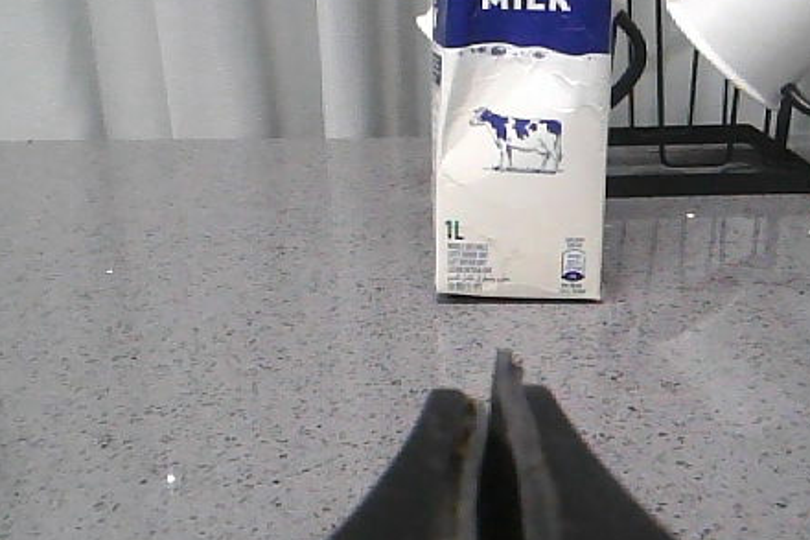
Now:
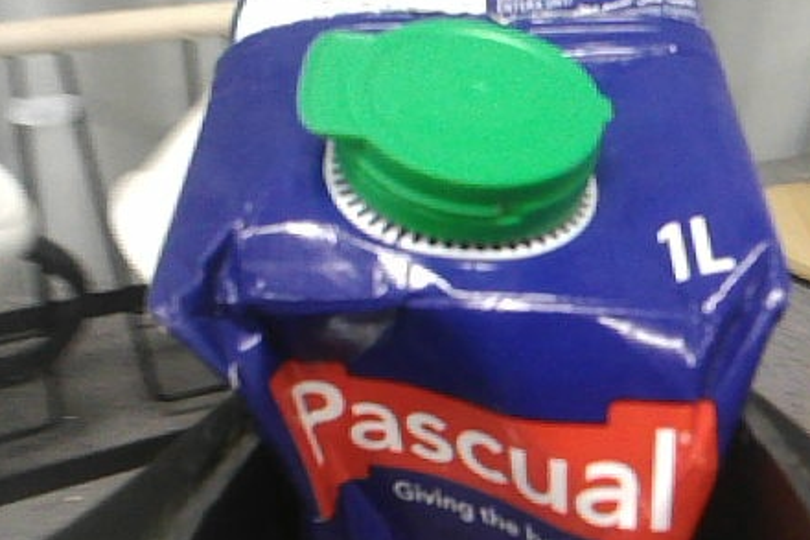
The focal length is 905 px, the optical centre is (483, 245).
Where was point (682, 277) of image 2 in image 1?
out of view
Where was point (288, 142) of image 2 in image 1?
out of view
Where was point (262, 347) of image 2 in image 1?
moved
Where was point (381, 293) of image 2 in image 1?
out of view
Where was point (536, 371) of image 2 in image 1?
out of view
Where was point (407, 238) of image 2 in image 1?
out of view
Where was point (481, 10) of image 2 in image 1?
out of view
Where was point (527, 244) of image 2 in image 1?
out of view
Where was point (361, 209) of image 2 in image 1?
out of view
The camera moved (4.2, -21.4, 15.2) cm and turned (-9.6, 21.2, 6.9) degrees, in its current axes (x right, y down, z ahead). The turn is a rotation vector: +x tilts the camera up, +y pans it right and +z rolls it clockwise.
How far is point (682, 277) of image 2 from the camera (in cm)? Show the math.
In image 1: out of view, so can't triangulate
Estimated depth ≈ 8.7 cm
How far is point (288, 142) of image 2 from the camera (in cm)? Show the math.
In image 1: out of view, so can't triangulate
Estimated depth ≈ 9.9 cm
